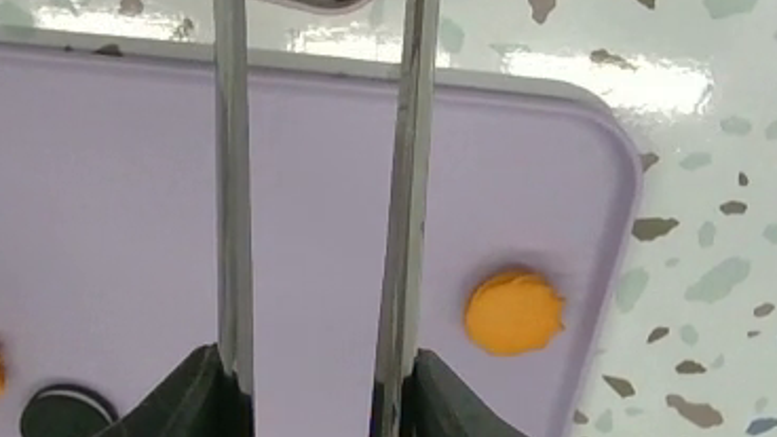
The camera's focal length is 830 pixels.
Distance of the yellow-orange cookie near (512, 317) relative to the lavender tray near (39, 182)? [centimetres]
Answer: 20.1 cm
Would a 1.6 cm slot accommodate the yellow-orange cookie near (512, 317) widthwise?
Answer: nope
